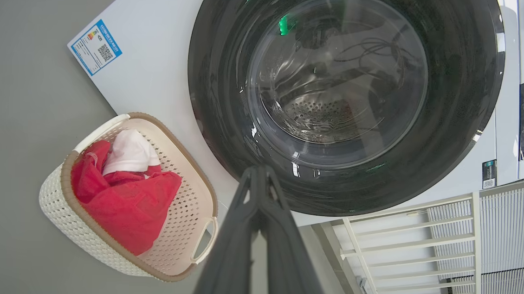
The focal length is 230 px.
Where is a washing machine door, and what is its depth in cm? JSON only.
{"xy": [339, 82], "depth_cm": 38.5}
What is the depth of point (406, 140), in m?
0.37
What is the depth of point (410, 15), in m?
0.29
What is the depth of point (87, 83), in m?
0.45
